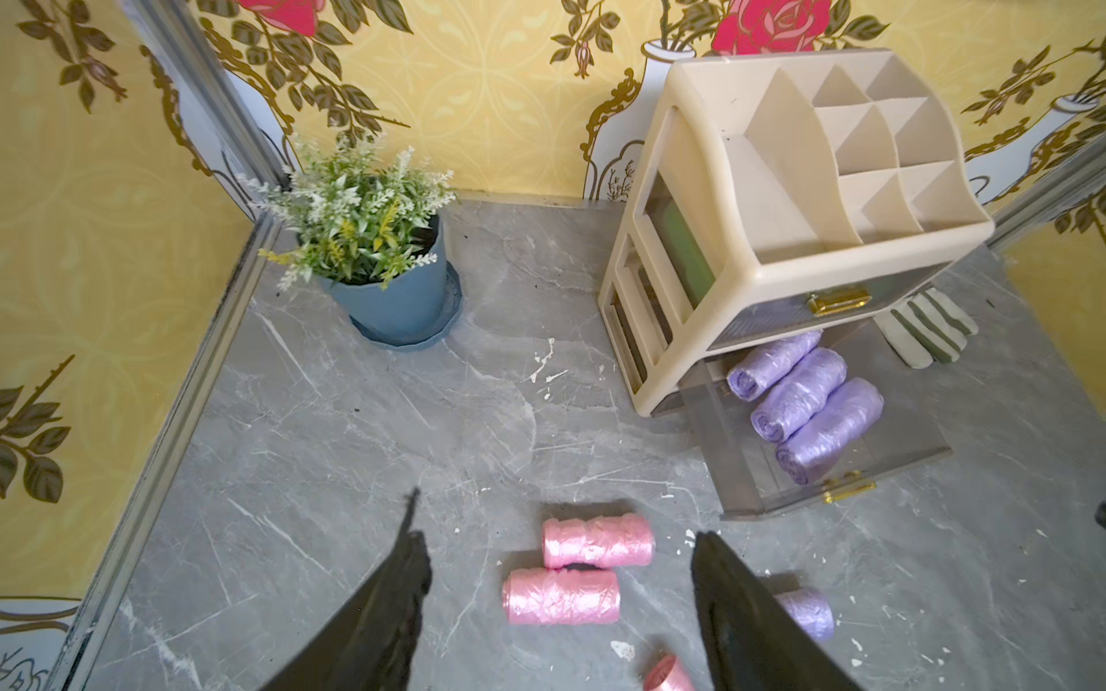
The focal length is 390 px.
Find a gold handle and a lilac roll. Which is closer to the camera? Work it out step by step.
Gold handle: pixel (835, 300), depth ≈ 27.8 cm
Lilac roll: pixel (796, 399), depth ≈ 33.7 cm
Compare the depths: 27.8 < 33.7
Closer: gold handle
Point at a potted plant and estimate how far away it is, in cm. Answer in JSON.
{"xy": [359, 209], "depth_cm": 32.4}
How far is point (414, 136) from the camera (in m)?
0.531
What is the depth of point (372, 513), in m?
0.375
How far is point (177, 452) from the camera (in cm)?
38.4
